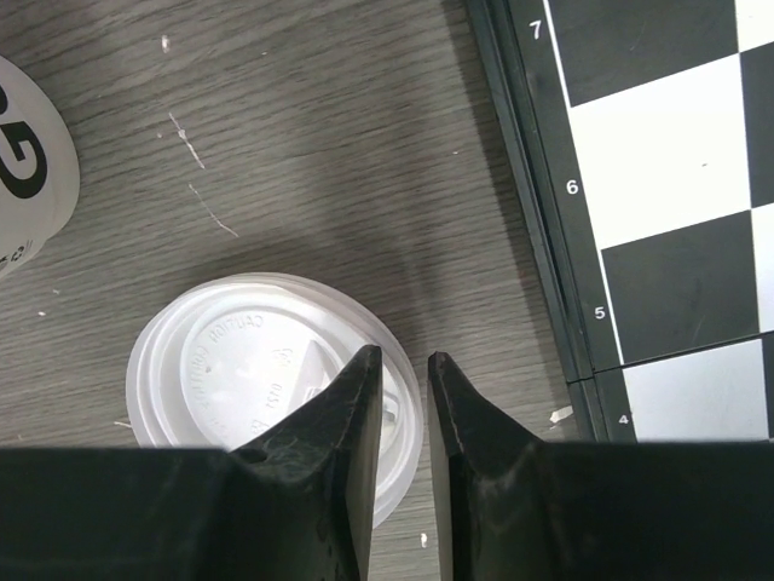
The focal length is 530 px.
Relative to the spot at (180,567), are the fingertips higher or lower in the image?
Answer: Higher.
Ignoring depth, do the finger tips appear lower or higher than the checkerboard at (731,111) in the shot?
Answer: Lower.
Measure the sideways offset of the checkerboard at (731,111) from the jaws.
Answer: 7.3 centimetres right.
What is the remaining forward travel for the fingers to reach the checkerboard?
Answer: 2.2 centimetres.
